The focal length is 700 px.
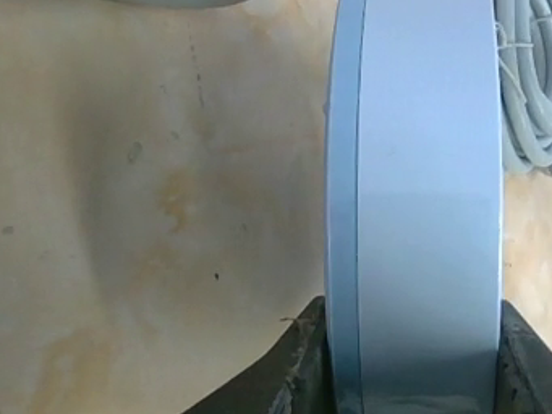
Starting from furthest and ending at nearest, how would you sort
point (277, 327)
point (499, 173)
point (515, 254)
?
point (515, 254)
point (277, 327)
point (499, 173)

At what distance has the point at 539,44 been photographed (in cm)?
29.4

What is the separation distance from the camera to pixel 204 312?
0.178m

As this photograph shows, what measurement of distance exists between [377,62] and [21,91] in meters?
0.077

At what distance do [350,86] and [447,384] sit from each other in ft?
0.167

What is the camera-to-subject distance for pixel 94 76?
166mm

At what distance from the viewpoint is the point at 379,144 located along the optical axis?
0.109 meters

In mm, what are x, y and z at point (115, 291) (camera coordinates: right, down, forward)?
(-34, 19, 161)

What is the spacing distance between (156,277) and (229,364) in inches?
1.20

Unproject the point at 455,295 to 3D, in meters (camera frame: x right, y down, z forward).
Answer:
(0.028, 0.014, 0.107)

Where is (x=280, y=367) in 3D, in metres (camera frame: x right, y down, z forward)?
(0.001, 0.024, 0.104)

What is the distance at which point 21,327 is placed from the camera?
14.5cm

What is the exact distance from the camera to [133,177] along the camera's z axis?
169 mm

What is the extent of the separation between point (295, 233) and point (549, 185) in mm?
218

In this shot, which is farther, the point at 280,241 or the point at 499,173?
the point at 280,241

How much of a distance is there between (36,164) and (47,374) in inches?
1.65

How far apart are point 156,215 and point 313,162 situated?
0.204 feet

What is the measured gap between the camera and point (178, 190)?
178 millimetres

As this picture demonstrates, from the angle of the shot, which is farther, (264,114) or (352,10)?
(264,114)

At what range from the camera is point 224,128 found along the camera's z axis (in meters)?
0.192

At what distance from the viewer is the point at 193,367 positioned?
0.173 metres

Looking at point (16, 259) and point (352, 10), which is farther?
point (16, 259)

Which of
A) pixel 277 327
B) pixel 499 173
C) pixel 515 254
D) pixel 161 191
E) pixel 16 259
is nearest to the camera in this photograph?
pixel 499 173
